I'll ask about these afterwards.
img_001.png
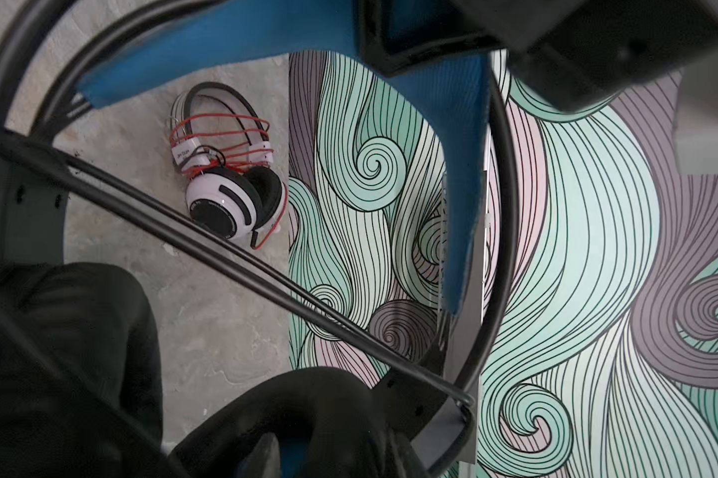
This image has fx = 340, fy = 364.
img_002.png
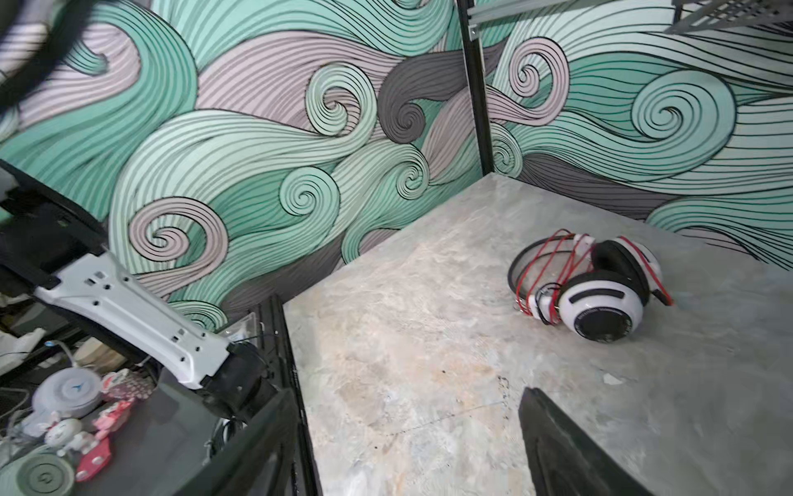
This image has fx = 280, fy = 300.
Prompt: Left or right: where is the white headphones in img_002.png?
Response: right

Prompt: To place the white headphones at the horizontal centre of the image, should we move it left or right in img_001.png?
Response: right

